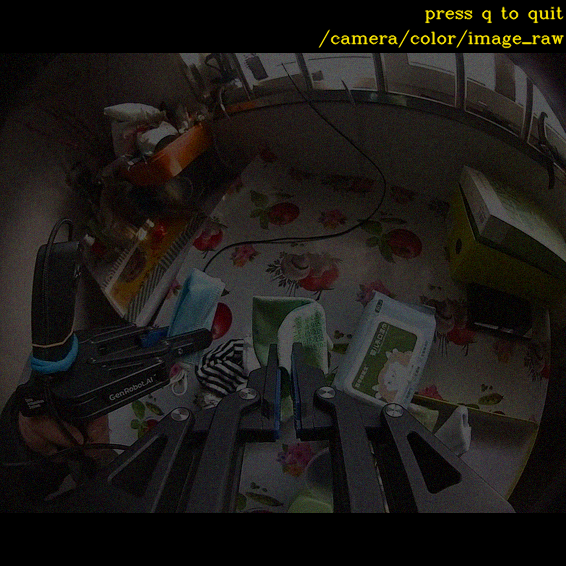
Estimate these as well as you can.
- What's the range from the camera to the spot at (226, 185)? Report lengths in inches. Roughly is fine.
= 23
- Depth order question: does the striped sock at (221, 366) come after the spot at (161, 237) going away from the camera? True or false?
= False
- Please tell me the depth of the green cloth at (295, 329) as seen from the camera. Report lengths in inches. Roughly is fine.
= 5
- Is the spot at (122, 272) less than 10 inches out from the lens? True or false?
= False
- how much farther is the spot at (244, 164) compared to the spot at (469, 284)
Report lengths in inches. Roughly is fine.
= 10
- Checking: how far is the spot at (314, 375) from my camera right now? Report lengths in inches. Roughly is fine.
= 4
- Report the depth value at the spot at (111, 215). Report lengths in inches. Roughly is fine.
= 20
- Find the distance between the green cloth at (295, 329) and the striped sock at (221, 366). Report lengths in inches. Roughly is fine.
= 7
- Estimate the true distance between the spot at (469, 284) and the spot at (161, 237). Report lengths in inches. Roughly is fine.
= 28
